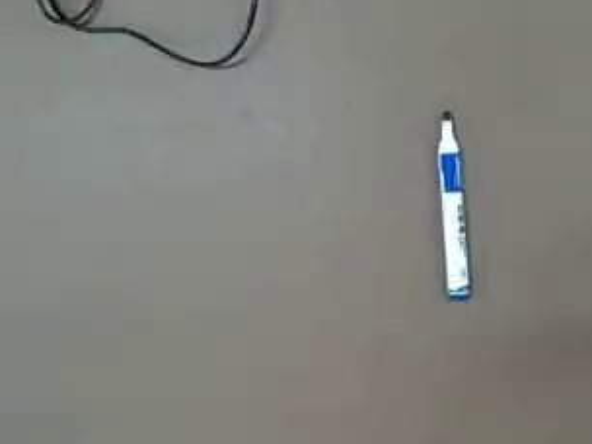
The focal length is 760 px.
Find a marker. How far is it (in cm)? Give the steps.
Position in the image: (452, 209)
Edge pixels: (447, 113), (459, 300)
Size in the image = √((459 − 447)² + (300 − 113)²) = 187 px
Physical size ≈ 13.5 cm
Distance from the camera = focal length × physical size / size in the image = 760 × 13.5 / 187 = 54.9 cm
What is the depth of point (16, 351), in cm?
59.2
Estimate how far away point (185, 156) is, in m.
0.563
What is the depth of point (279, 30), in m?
0.546
